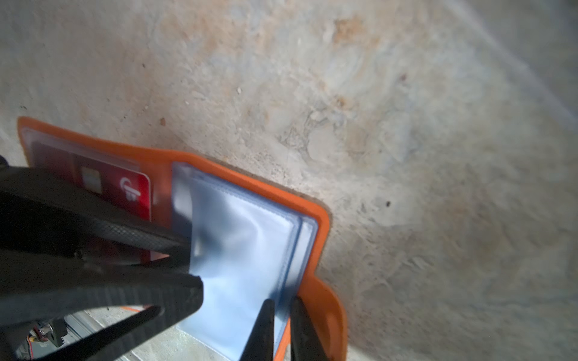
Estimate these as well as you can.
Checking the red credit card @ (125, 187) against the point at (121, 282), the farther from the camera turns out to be the red credit card @ (125, 187).
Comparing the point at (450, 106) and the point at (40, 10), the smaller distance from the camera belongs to the point at (450, 106).
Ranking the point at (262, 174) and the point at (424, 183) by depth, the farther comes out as the point at (262, 174).
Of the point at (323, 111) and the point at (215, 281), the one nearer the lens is the point at (323, 111).
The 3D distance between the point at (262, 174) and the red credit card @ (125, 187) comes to 0.062 m.
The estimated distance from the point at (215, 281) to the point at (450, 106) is 0.114 m.
